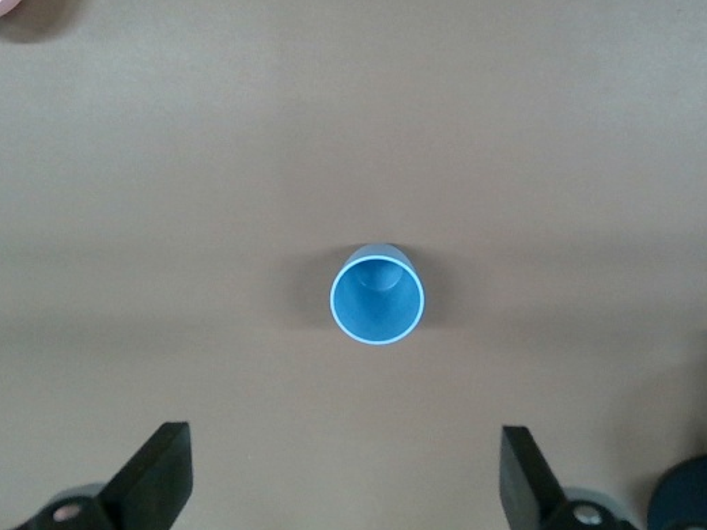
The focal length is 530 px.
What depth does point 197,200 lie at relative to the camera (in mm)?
536

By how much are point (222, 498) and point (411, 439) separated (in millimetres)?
233

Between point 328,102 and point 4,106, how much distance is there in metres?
0.316

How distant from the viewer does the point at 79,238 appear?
555 millimetres

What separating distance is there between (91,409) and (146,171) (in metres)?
0.279

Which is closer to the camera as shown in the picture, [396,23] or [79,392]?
[396,23]

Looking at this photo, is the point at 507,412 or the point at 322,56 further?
the point at 507,412

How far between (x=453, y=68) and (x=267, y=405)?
0.404 metres

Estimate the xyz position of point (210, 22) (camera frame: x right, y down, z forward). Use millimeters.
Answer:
(-134, -227, 490)

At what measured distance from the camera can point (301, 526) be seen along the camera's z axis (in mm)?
634

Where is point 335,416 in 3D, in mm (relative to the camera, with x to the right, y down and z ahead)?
(-20, 168, 592)

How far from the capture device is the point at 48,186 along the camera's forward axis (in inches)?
21.34

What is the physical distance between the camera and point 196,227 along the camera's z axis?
544mm

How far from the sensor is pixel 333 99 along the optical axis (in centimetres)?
50.1

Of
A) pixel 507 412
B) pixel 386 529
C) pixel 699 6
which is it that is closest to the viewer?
pixel 699 6

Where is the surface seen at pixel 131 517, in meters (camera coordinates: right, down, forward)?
(-0.049, 0.056, 0.120)

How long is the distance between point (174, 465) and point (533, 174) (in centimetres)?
45.1

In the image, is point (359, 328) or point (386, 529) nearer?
point (359, 328)

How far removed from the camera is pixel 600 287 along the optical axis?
1.749 feet

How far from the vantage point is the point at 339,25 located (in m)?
0.483

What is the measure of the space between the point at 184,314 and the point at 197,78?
242mm

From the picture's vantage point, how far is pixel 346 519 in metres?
0.629

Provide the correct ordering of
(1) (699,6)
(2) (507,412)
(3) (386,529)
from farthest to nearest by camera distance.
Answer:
1. (3) (386,529)
2. (2) (507,412)
3. (1) (699,6)
